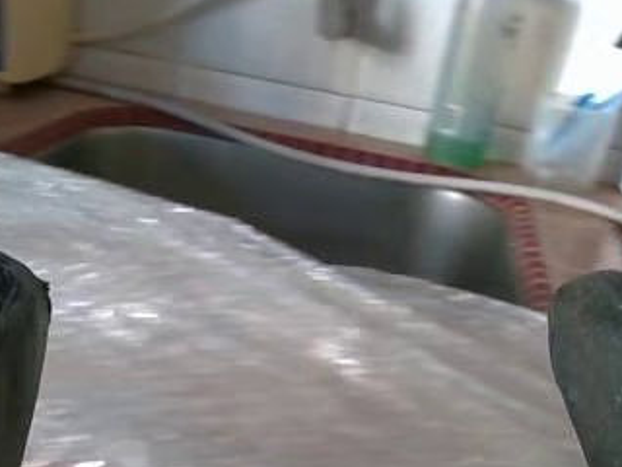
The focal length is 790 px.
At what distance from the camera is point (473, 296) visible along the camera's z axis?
0.41 meters

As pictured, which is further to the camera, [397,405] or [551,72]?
[551,72]

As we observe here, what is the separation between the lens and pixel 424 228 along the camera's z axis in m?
0.73

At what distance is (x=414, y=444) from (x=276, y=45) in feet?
1.90

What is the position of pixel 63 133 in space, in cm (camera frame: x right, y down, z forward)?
(-22.3, -9.0, 68.0)

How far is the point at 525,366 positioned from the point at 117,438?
185mm

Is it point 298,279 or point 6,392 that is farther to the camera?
point 298,279

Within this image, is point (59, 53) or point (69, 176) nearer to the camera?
point (69, 176)

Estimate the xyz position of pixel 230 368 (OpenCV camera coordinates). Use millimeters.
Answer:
(-34, 55, 314)

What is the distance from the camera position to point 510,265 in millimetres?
594

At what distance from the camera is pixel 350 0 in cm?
75.7

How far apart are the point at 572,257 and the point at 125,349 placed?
1.259 ft

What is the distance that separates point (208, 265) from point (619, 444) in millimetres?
301

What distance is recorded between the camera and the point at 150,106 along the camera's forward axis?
0.77 m

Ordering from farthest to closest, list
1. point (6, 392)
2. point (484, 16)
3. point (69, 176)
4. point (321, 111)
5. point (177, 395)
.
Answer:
point (321, 111) → point (484, 16) → point (69, 176) → point (177, 395) → point (6, 392)

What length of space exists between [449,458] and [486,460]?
1.4 cm

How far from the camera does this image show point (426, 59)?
788 millimetres

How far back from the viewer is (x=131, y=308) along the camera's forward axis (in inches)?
13.12

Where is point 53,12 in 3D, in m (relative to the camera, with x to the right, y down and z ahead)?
(-0.252, -0.215, 0.739)

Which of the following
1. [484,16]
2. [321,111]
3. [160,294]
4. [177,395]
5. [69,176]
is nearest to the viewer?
[177,395]

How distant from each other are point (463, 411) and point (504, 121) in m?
0.53

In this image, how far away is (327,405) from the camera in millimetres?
307

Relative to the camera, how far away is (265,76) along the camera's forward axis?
2.673 feet
